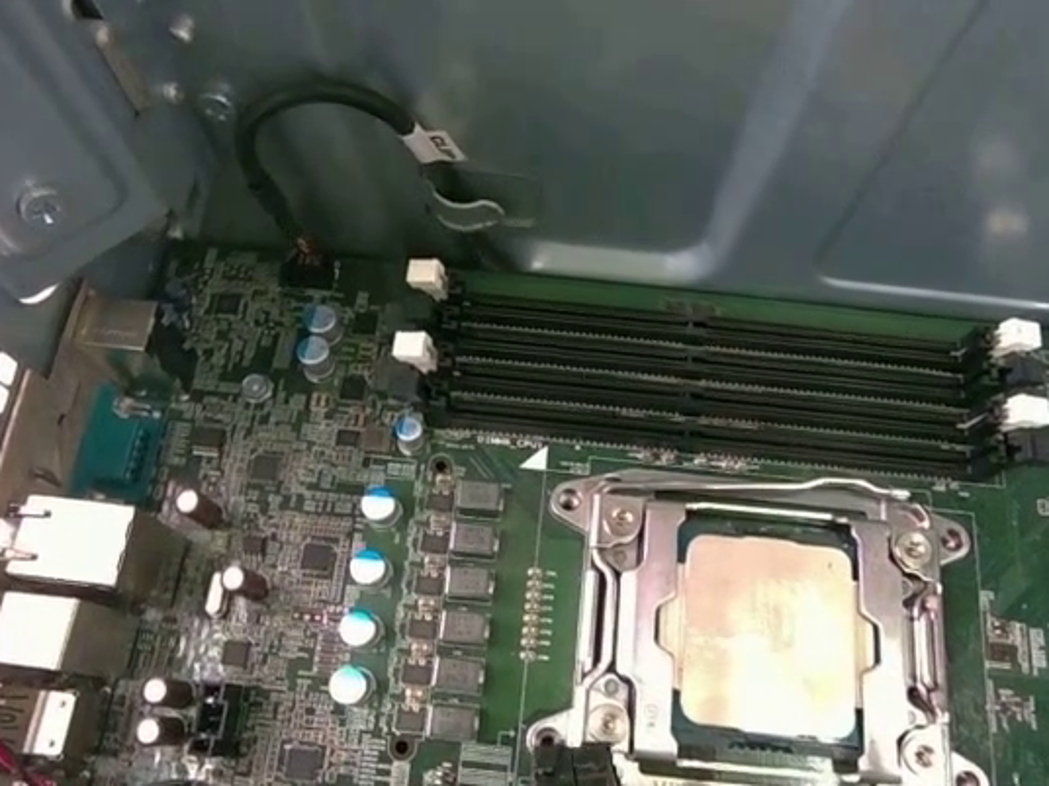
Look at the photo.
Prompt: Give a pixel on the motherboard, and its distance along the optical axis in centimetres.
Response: (294, 564), 18.4 cm

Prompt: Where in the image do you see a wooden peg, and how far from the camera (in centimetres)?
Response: This image doesn't seem to have a wooden peg in it.

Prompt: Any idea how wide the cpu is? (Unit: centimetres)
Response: To fit around the cpu, the fingers should spread 4.5 cm.

